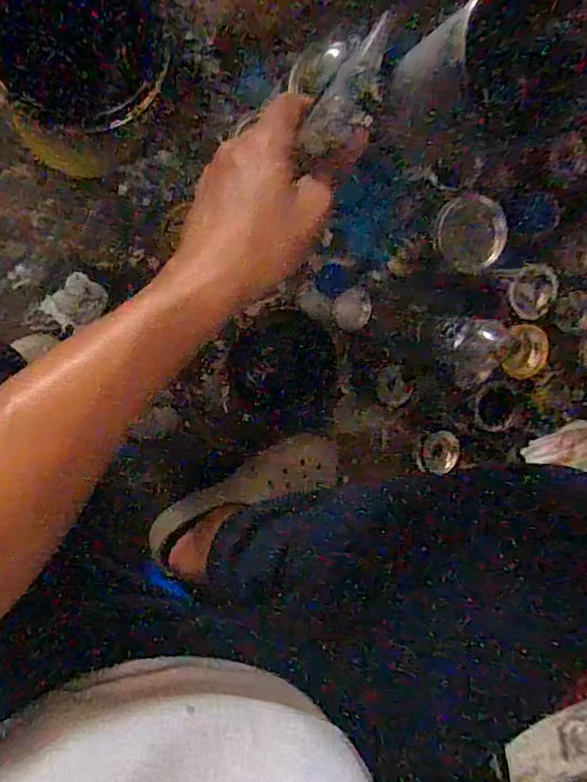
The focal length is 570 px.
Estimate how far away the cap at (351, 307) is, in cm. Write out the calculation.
Endpoints: (352, 288), (352, 332)
Physical size ≈ 6.1 cm
Size in the image = 332 - 288 = 44 px
Distance from the camera = focal length * physical size / size in the image = 570 * 6.1 / 44 = 79.0 cm
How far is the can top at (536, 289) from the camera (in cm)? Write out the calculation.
Endpoints: (531, 263), (531, 321)
Physical size ≈ 7.7 cm
Size in the image = 321 - 263 = 58 px
Distance from the camera = focal length * physical size / size in the image = 570 * 7.7 / 58 = 75.7 cm
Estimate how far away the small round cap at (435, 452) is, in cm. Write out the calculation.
Endpoints: (416, 453), (460, 453)
Physical size ≈ 6.1 cm
Size in the image = 460 - 416 = 44 px
Distance from the camera = focal length * physical size / size in the image = 570 * 6.1 / 44 = 79.0 cm
